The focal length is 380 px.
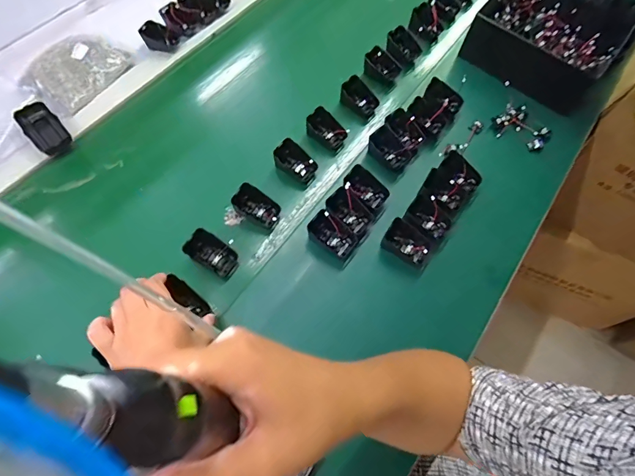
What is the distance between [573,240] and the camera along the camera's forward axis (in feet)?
3.141

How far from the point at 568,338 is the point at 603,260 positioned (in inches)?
15.38

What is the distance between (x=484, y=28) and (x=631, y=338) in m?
0.985

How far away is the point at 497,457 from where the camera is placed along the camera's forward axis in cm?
32.6

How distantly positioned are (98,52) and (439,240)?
673 mm

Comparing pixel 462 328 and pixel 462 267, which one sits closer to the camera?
pixel 462 267

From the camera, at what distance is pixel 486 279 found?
974 mm

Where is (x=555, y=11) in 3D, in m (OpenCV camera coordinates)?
(0.452, -0.430, 0.714)

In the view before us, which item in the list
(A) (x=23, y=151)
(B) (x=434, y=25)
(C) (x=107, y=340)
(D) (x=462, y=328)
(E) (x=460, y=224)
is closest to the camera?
(C) (x=107, y=340)

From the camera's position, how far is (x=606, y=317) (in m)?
1.086

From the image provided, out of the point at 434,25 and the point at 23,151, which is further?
the point at 434,25

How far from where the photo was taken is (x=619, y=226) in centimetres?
86.0

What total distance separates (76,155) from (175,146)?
15.1 centimetres

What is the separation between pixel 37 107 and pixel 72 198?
18.0 centimetres

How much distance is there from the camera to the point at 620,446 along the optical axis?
0.248m

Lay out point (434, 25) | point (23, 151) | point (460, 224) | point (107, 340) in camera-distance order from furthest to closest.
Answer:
1. point (460, 224)
2. point (434, 25)
3. point (23, 151)
4. point (107, 340)

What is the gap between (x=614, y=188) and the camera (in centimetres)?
79.6

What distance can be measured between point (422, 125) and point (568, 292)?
80.9 centimetres

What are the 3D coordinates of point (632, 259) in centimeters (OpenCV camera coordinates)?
(76.2, 5.2, 91.0)

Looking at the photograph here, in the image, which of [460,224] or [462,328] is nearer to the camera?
[460,224]

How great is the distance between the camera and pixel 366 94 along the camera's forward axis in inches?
25.93

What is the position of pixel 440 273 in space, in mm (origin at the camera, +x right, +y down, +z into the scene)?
(333, 97, 1016)

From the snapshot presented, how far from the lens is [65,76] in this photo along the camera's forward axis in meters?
0.652
